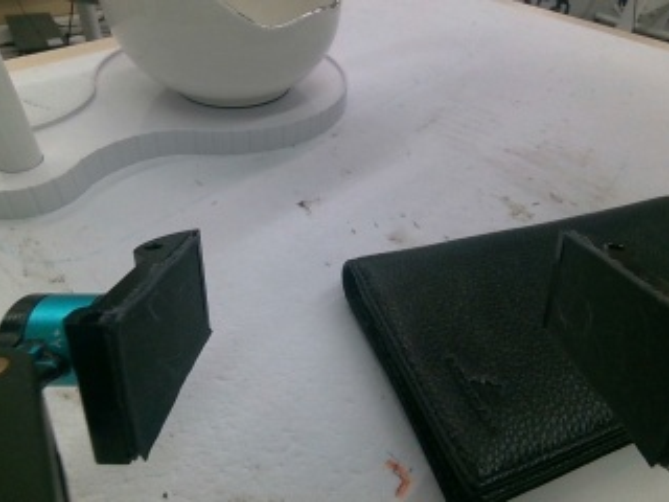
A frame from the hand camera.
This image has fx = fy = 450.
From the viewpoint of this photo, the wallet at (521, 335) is 16 cm away.
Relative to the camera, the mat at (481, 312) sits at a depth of 17 cm.
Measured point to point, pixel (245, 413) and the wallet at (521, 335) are 10 cm apart.
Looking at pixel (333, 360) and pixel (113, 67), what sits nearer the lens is pixel (333, 360).
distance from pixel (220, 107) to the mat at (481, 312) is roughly 20 cm
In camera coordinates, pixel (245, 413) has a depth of 15 cm.
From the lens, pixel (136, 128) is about 25 cm away.
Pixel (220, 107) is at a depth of 27 cm.
